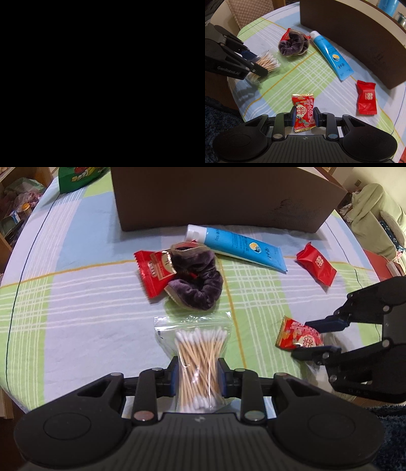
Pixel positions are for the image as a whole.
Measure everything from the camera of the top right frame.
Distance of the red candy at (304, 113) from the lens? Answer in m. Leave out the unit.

0.134

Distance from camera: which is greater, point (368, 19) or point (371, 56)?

point (371, 56)

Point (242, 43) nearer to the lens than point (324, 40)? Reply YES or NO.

YES.

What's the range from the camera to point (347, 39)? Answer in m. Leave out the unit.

0.187

